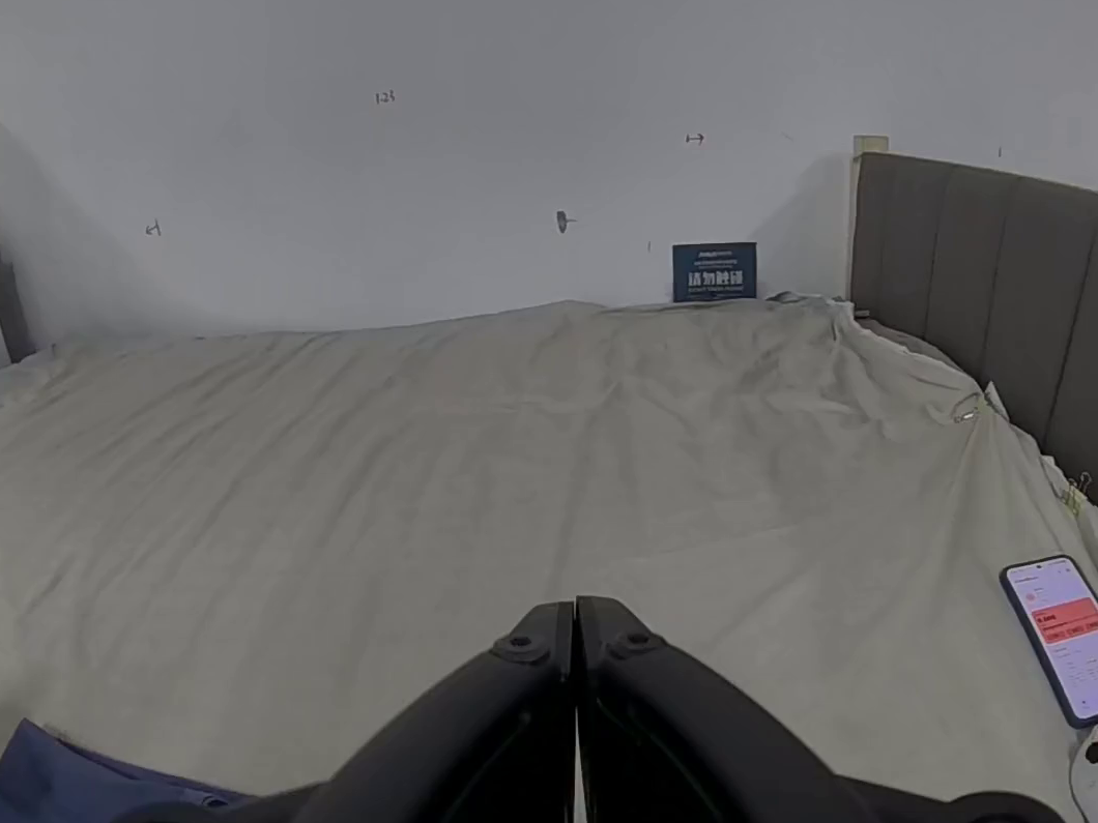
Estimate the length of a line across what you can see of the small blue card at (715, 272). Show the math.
Physical span ≈ 17.5 cm
Edge pixels: (673, 273), (755, 272)
Apparent span = √((755 - 673)² + (273 - 272)²) = 82 px
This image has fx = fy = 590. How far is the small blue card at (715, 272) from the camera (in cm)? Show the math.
Distance = focal length × physical span / apparent span = 590 × 17.5 / 82 = 125.9 cm
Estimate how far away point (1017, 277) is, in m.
0.564
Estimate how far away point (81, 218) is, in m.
1.127
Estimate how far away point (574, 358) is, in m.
0.909
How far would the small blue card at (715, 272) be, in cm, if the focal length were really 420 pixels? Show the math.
Distance = focal length × physical span / apparent span = 420 × 17.5 / 82 = 89.6 cm
